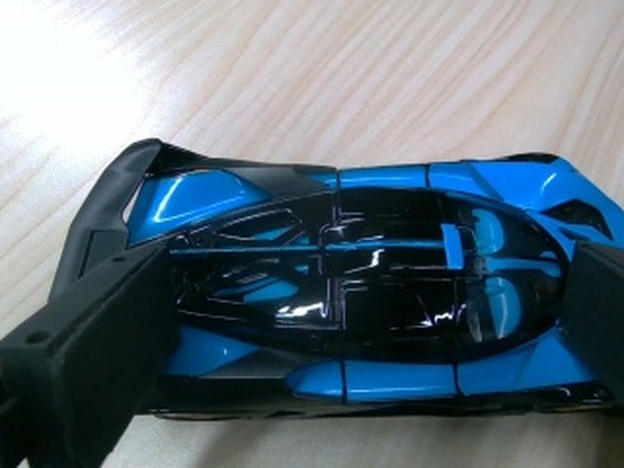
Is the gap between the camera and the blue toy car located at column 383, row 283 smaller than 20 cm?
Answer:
Yes
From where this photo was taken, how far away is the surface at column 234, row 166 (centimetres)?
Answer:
~11.4 cm
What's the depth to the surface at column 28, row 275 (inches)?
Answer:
~5.3 in
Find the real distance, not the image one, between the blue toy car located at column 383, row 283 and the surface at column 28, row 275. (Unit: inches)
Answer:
~4.4 in
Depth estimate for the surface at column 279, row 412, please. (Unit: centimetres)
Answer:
~10.2 cm
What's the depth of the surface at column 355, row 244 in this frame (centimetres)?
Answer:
~9.6 cm
